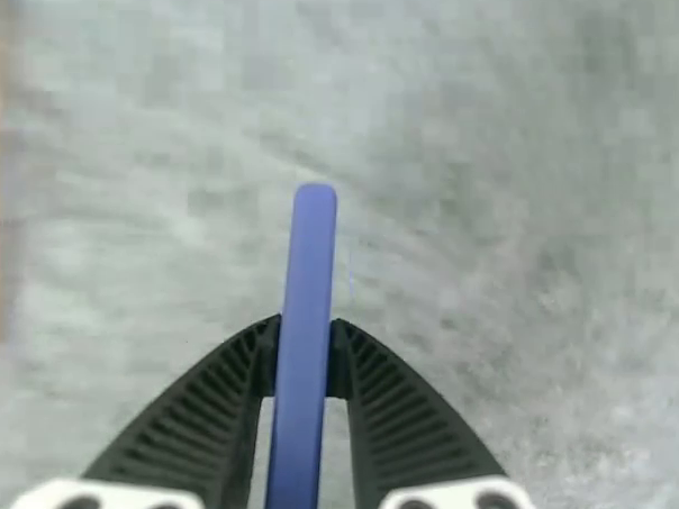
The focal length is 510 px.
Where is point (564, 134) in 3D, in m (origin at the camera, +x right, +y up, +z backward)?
(0.072, 0.038, -0.162)

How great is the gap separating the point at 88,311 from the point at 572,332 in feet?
0.56

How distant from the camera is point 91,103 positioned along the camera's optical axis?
0.493ft

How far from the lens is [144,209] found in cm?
16.2

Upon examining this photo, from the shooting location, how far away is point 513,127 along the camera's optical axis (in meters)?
0.16

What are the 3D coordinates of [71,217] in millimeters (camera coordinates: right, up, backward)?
(-85, 12, -162)

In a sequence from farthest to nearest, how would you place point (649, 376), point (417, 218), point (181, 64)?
point (649, 376) > point (417, 218) > point (181, 64)

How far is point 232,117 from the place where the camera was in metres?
0.15

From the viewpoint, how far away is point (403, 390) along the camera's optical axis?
104 mm

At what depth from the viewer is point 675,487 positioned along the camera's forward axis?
0.21m

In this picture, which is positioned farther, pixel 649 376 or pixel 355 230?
pixel 649 376

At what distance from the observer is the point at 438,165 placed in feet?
0.53

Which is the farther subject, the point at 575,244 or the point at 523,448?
the point at 523,448

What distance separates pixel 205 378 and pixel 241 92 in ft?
0.29

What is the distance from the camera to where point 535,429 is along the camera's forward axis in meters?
0.20

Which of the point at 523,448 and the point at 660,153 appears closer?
the point at 660,153

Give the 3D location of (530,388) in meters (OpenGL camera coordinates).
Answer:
(0.072, -0.051, -0.193)

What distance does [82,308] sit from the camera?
6.76 inches

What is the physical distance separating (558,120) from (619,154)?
0.081 feet

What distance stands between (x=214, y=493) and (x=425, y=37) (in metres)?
0.13

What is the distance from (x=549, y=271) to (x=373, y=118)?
8.2 centimetres

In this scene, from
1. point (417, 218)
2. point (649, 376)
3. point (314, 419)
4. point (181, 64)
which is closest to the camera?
point (314, 419)
